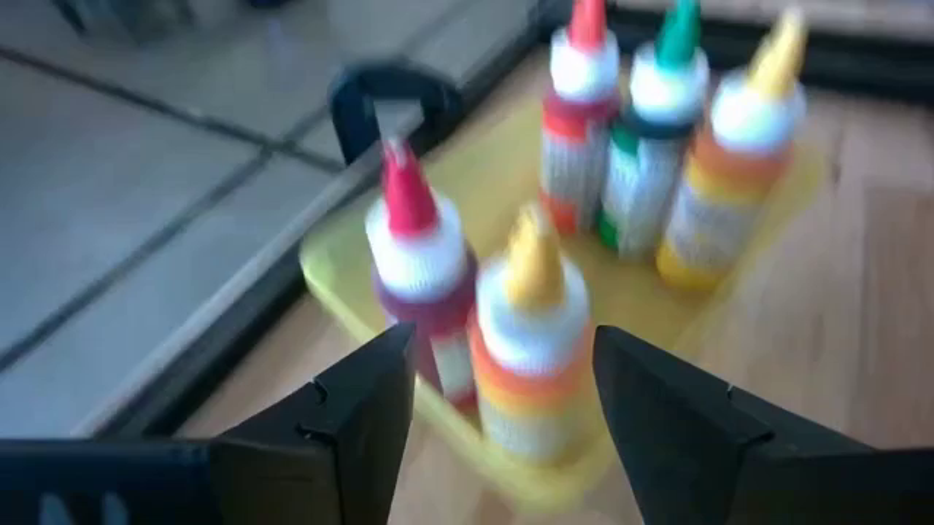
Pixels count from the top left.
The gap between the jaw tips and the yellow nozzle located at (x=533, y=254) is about 1 in.
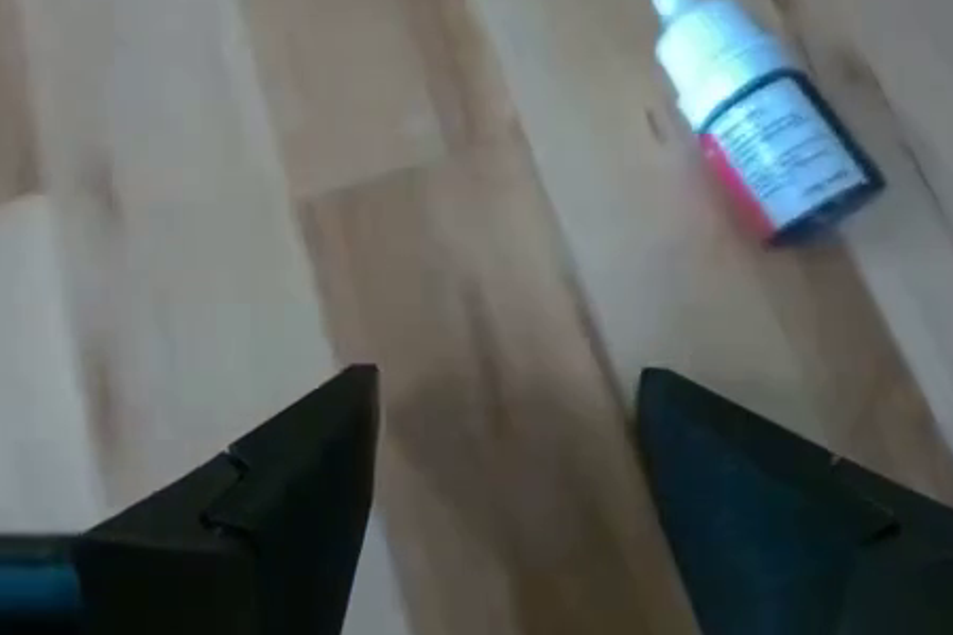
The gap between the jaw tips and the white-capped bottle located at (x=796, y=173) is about 2 in.
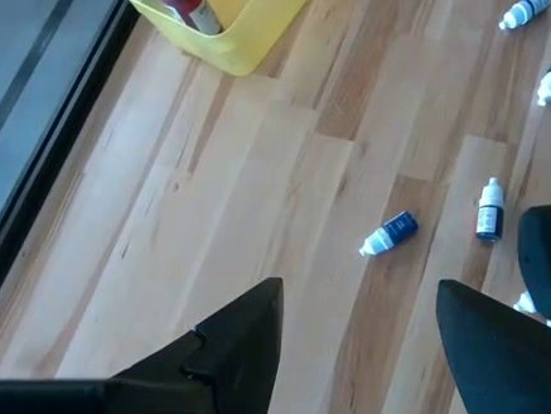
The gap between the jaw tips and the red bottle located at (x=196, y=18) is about 14 in.
